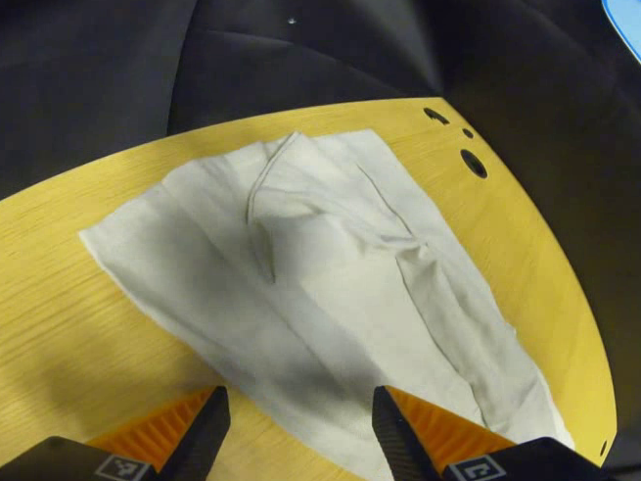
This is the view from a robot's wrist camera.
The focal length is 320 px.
The range from the camera to the point at (97, 290) is 129 mm.
The estimated depth of the point at (222, 298) from the camera is 149 mm.
Of the point at (287, 408) and the point at (450, 356), the lower depth value goes to the point at (287, 408).
Seen from the camera, of the point at (253, 231) and the point at (444, 46) the further one is the point at (444, 46).
In camera coordinates, the point at (381, 253) has a depth of 202 mm.
